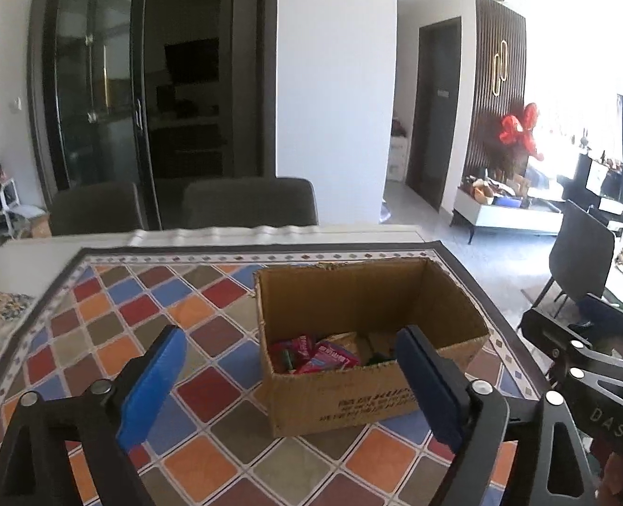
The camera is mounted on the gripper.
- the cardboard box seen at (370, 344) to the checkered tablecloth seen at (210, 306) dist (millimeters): 278
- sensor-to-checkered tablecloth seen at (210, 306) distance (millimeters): 482
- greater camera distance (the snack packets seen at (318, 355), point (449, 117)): point (449, 117)
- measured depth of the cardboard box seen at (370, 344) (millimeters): 415
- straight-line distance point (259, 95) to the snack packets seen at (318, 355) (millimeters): 1318
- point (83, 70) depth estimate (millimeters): 1022
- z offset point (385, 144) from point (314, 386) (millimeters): 1206
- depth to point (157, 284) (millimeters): 518
